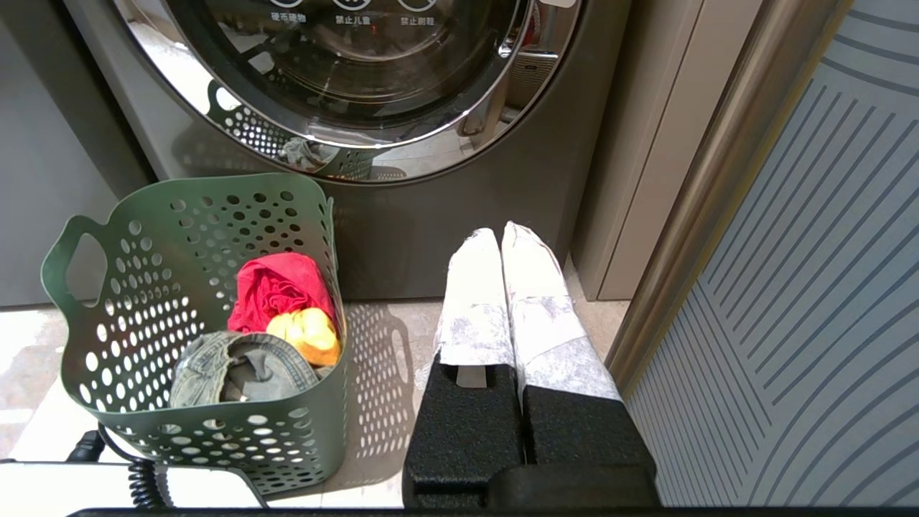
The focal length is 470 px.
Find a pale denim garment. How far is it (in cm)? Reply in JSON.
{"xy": [238, 367], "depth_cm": 60.2}
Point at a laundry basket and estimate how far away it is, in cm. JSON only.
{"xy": [189, 227], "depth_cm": 67.8}
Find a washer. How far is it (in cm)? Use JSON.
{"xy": [426, 101], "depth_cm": 60.5}
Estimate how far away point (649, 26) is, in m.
0.58
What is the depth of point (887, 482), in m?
0.23
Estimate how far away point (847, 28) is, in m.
0.24
